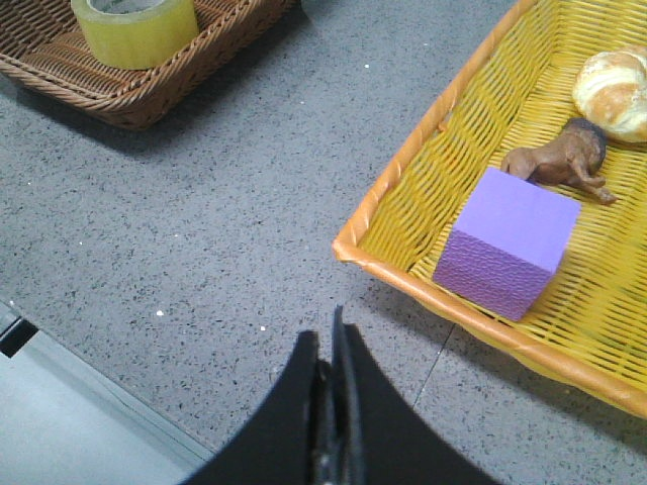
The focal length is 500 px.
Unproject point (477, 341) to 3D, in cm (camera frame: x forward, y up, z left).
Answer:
(32.7, -7.2, -10.3)

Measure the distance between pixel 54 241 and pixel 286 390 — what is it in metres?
0.360

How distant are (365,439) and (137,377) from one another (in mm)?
283

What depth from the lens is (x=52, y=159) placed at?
0.440 meters

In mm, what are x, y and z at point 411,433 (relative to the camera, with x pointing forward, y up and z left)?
(72, -29, -13)

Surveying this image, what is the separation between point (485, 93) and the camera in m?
0.409

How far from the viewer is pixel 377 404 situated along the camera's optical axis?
0.080m

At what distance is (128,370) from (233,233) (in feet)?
0.398

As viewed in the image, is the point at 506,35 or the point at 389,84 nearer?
the point at 506,35

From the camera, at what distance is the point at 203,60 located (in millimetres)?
442

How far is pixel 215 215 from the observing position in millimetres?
398

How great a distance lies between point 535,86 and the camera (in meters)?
0.460

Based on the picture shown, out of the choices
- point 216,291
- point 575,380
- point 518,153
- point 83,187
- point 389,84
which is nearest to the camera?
point 575,380

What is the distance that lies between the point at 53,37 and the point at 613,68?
0.540m

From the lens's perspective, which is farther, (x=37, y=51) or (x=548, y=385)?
(x=37, y=51)

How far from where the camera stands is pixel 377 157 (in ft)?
1.417

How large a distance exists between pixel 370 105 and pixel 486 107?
111 millimetres

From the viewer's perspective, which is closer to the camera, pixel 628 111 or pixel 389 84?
pixel 628 111

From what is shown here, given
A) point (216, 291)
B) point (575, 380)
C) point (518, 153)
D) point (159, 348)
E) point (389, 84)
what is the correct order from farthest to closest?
point (389, 84)
point (518, 153)
point (216, 291)
point (159, 348)
point (575, 380)

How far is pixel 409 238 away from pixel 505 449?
0.452ft

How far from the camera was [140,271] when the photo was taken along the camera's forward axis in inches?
14.47

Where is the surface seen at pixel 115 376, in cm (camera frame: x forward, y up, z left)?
(31.9, -9.3, 13.0)

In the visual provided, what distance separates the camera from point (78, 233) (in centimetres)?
39.0
